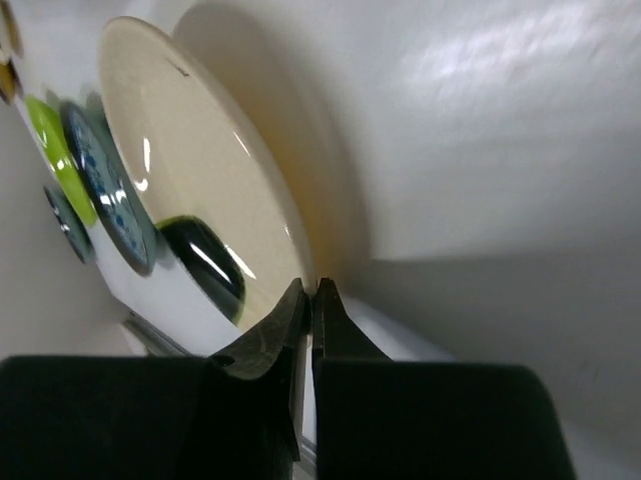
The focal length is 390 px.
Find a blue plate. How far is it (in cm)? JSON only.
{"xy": [72, 227], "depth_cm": 63.6}
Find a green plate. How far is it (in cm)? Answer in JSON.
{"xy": [45, 120], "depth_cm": 39.5}
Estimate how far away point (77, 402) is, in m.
0.031
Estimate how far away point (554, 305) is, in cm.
9.2
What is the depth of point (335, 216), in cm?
14.0
